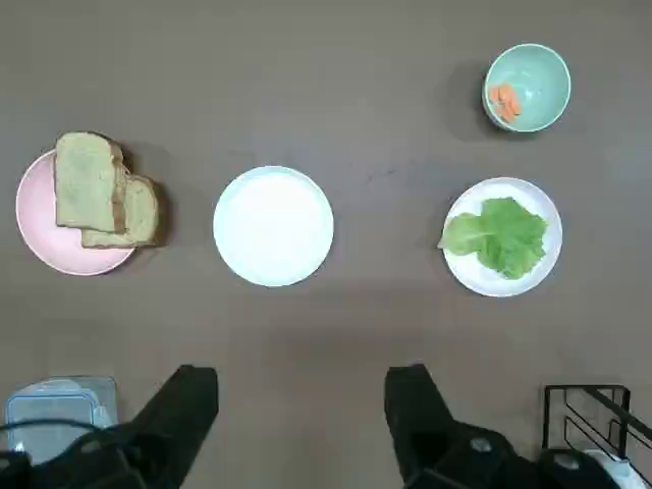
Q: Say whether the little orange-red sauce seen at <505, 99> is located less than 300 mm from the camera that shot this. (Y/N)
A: N
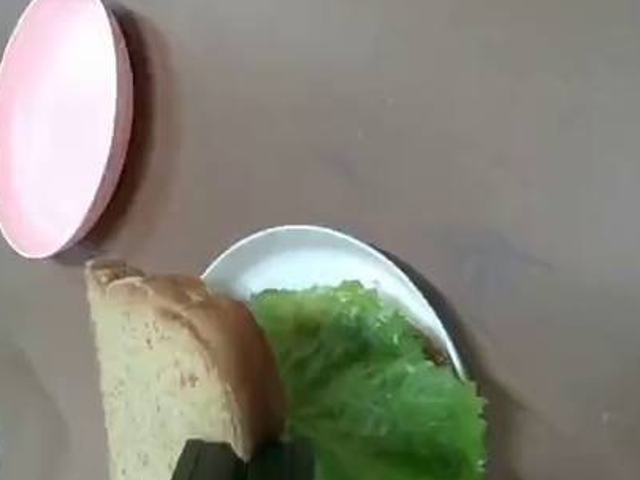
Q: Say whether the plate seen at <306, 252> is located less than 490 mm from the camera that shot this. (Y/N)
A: Y
